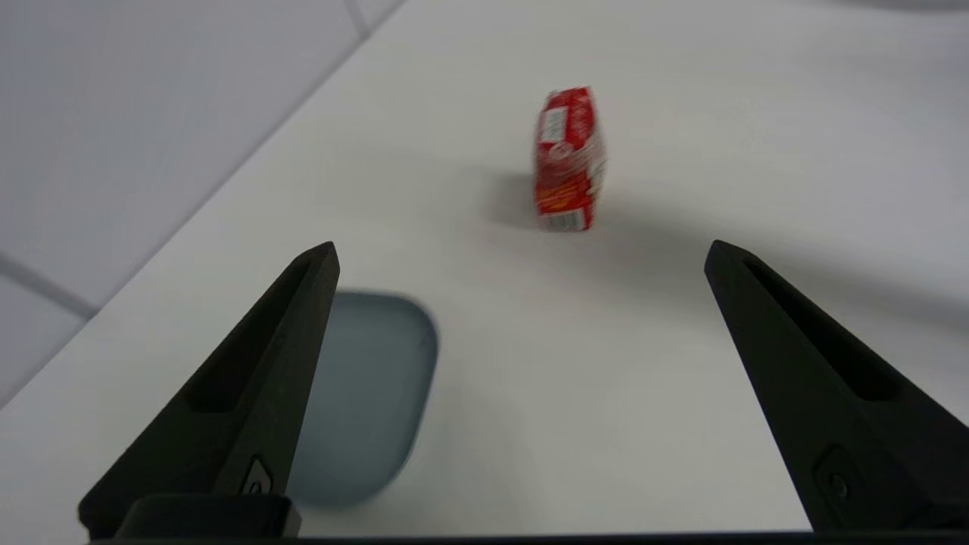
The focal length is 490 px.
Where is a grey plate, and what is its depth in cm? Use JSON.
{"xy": [378, 353], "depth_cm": 32.4}
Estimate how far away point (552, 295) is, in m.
0.322
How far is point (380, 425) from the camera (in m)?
0.295
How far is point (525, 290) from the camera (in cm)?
32.9
